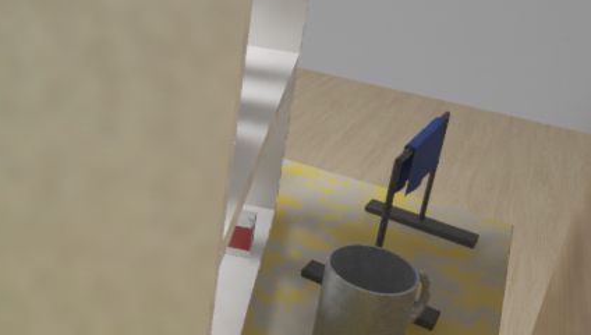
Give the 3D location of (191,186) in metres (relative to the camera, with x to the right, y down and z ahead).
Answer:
(-0.053, 0.010, 0.321)

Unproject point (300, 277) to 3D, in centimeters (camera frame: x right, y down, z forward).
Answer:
(0.5, 13.2, 78.2)

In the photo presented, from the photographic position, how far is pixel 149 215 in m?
0.330

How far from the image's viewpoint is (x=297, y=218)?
919 millimetres

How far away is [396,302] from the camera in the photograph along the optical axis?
1.991 feet

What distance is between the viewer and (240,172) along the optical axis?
444mm

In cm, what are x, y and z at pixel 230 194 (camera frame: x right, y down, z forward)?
(-4.2, 1.8, 41.0)

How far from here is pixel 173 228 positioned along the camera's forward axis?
33.1 cm

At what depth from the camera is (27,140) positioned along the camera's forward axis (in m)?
0.320

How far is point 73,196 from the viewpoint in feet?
1.082

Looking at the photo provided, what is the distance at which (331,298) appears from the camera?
2.052 feet

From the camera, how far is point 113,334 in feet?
1.186
